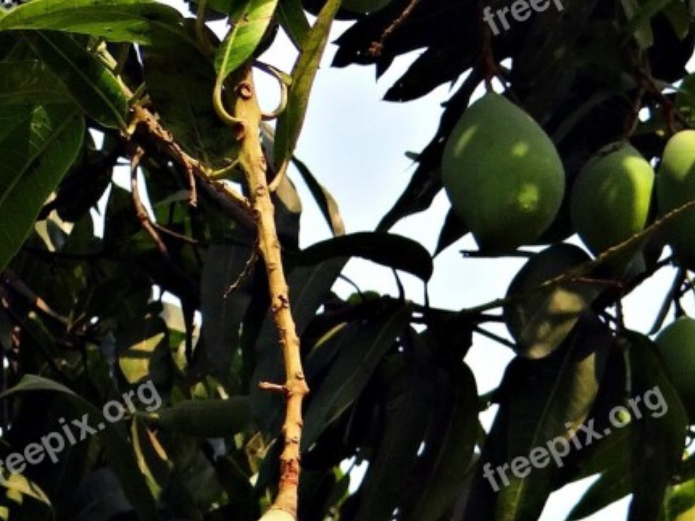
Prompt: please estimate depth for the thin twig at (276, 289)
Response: 34 in

